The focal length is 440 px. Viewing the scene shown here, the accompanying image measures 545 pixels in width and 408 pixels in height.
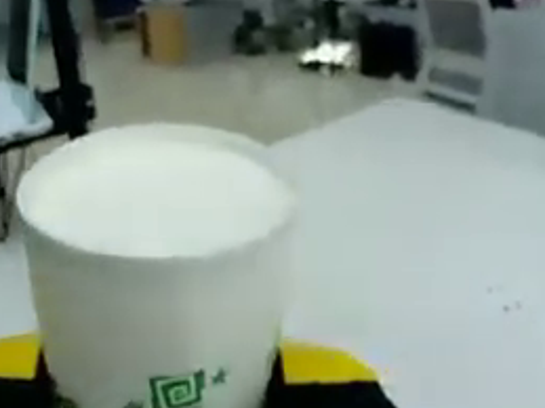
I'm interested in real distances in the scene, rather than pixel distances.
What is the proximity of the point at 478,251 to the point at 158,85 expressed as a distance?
4318 millimetres

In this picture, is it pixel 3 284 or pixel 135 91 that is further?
pixel 135 91

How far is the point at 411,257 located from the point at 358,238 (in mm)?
75

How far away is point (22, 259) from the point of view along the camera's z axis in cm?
49.3

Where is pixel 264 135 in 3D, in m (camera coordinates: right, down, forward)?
(-0.056, -0.486, 3.177)

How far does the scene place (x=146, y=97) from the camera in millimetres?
4034

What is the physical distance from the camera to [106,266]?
61mm

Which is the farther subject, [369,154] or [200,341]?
[369,154]

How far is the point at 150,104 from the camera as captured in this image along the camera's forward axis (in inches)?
150.33

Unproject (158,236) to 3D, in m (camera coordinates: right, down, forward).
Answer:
(-0.017, 0.005, 0.065)

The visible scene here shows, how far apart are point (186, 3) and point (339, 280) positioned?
5.27m

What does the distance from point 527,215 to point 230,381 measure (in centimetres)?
65.3

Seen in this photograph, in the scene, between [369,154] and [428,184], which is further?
[369,154]

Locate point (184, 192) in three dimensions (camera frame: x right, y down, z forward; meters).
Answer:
(-0.015, -0.002, 0.076)

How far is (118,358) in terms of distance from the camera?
6.8cm

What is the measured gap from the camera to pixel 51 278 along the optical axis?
0.07 meters

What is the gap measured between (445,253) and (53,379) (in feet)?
1.70

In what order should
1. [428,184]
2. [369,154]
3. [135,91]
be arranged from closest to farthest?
[428,184] < [369,154] < [135,91]

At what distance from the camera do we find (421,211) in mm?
619

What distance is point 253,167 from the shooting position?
8.7cm

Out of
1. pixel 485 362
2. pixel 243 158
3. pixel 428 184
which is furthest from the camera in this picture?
pixel 428 184

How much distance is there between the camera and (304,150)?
2.685 feet

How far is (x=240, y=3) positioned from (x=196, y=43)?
2.841ft
